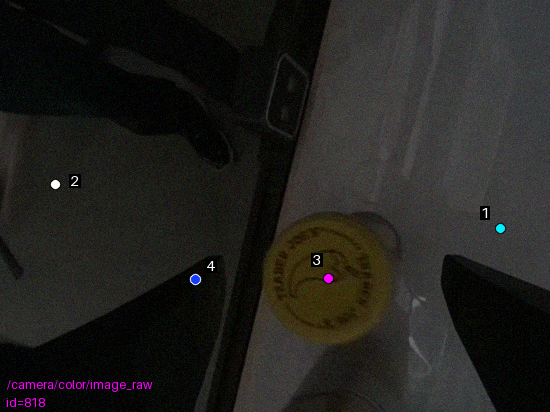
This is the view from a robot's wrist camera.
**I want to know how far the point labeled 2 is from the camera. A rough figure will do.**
1.14 m

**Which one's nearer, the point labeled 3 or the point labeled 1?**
The point labeled 3

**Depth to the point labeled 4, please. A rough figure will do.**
0.09 m

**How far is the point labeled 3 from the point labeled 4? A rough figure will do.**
0.06 m

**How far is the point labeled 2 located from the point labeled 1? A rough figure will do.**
1.22 m

